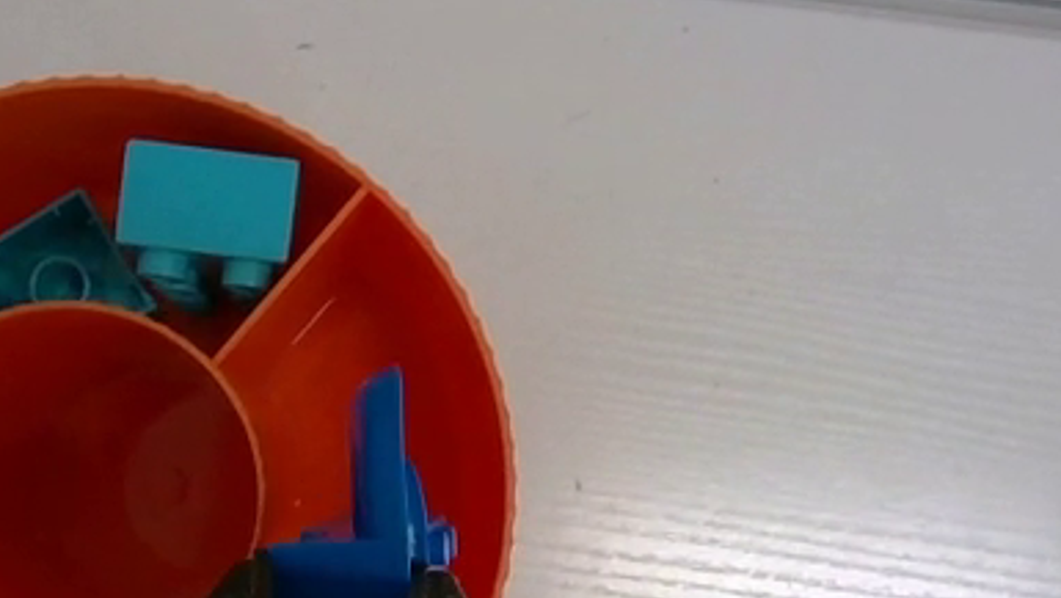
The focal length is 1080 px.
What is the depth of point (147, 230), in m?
0.196
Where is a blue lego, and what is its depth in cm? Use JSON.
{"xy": [197, 205], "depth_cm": 19.6}
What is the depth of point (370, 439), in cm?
15.1
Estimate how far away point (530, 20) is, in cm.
29.2
